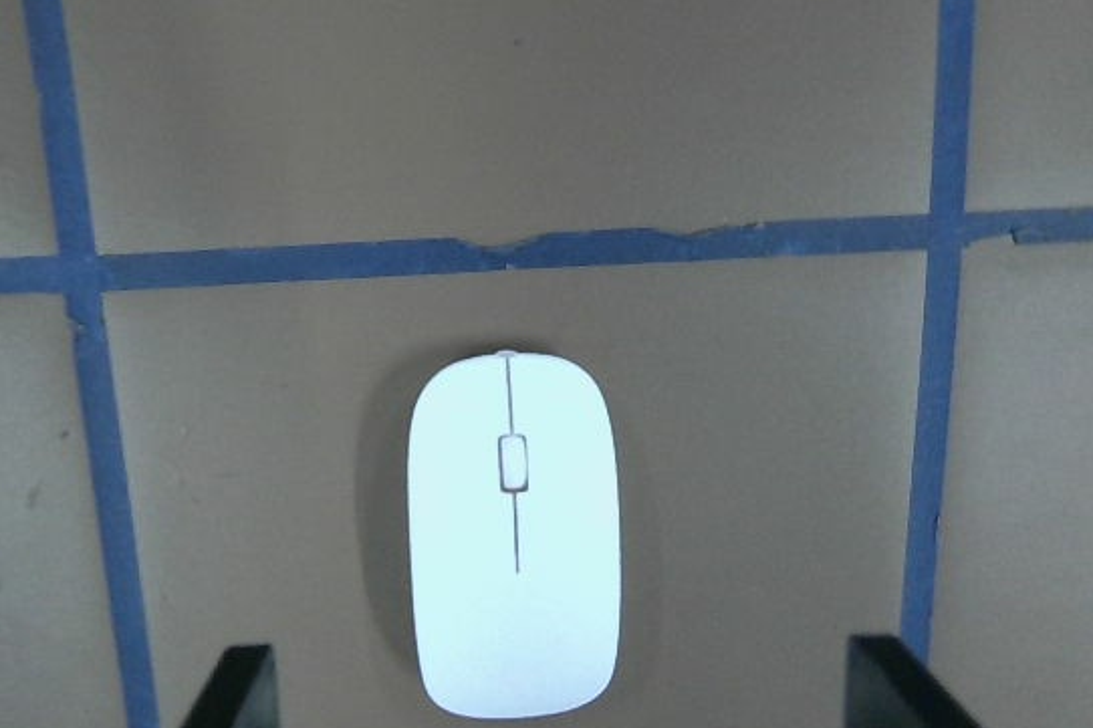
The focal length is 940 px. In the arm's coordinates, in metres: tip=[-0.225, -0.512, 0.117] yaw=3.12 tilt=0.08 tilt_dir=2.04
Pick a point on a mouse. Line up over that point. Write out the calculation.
Mouse: pixel (511, 454)
Spot straight below the gripper: (518, 480)
Offset right in the picture ~ -0.001 m
Offset up in the picture ~ 0.006 m
Picture right, in the arm's axes = (cos(yaw), sin(yaw)) = (cos(3.12), sin(3.12)) = (-1.000, 0.022)
Picture up, in the arm's axes = (-sin(yaw), cos(yaw)) = (-0.022, -1.000)
Move = offset right * picture right + offset up * picture up = -0.001 * (-1.000, 0.022) + 0.006 * (-0.022, -1.000) = (0.001, -0.006) m
New position = tip + move = (-0.225, -0.512) + (0.001, -0.006) = (-0.224, -0.518) m
Length of the move = sqrt(0.001**2 + (-0.006)**2) = 0.006 m
Already lined up (within 0.02 m)? 0.006 < 0.02, so yes
